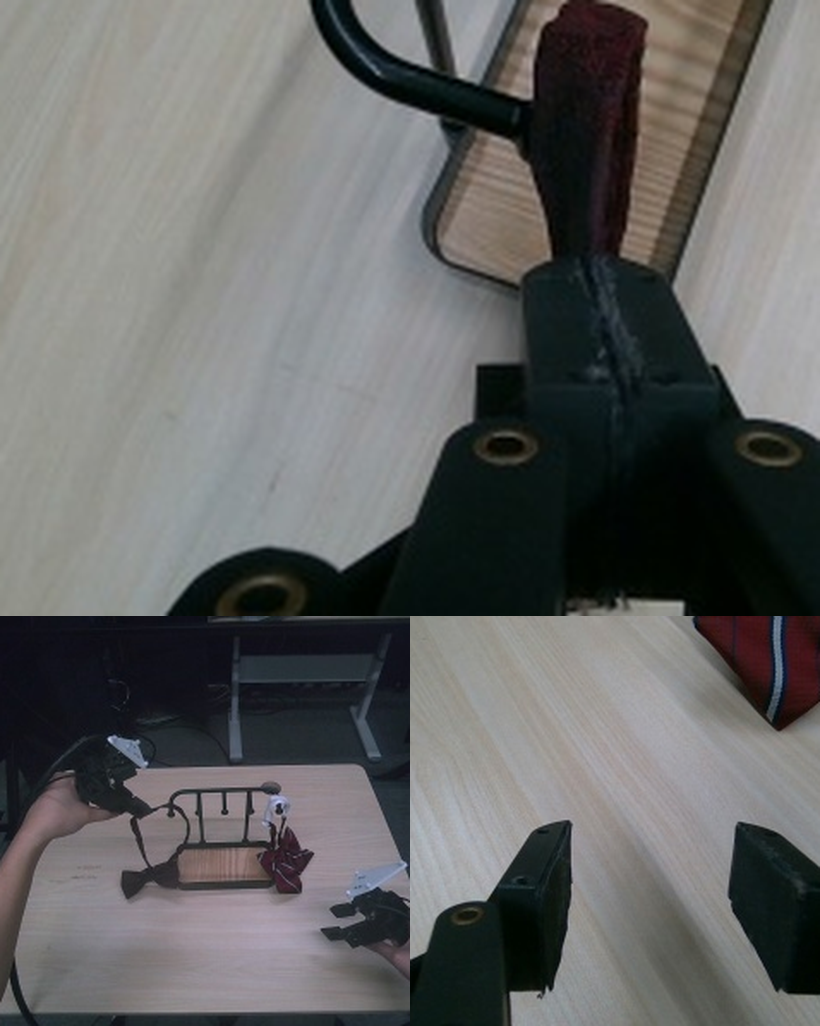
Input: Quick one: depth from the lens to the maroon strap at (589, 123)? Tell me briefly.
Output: Approximately 10.9 centimeters.
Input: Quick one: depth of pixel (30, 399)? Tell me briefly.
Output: Approximately 35.3 centimeters.
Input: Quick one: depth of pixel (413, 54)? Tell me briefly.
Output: Approximately 34.7 centimeters.
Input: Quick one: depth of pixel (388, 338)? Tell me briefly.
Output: Approximately 32.8 centimeters.
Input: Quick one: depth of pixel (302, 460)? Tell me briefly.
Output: Approximately 32.6 centimeters.
